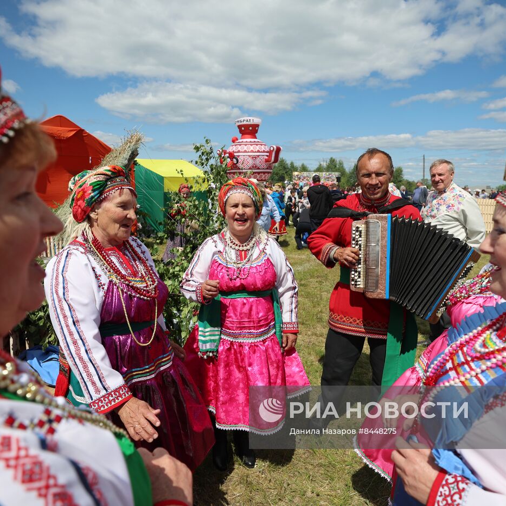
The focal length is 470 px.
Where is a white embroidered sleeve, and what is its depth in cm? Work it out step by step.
Position in the image: (82, 328)
Opposite edges: (61, 252), (106, 411)
Size in the image = √((106 − 61)² + (411 − 252)²) = 165 px
Physical size ≈ 60.0 cm
Depth = focal length × physical size ÷ size in the image = 470 × 60.0 ÷ 165 = 170.9 cm
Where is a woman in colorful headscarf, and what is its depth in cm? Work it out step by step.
Position in the image: (120, 323)
Opposite edges: (74, 177), (193, 469)
Size in the image = √((193 − 74)² + (469 − 177)²) = 315 px
Physical size ≈ 124.6 cm
Depth = focal length × physical size ÷ size in the image = 470 × 124.6 ÷ 315 = 185.9 cm
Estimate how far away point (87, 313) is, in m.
1.704
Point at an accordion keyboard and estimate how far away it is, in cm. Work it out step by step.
Position in the image: (360, 262)
Opposite edges: (359, 223), (359, 289)
Size in the image = 289 − 223 = 66 px
Physical size ≈ 33.8 cm
Depth = focal length × physical size ÷ size in the image = 470 × 33.8 ÷ 66 = 240.7 cm
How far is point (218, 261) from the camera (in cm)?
235.1
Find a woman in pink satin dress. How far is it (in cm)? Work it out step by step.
Position in the image: (242, 326)
Opposite edges: (237, 178), (247, 465)
Size in the image = √((247 − 237)² + (465 − 178)²) = 287 px
Physical size ≈ 143.3 cm
Depth = focal length × physical size ÷ size in the image = 470 × 143.3 ÷ 287 = 234.7 cm
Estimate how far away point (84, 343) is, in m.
1.684
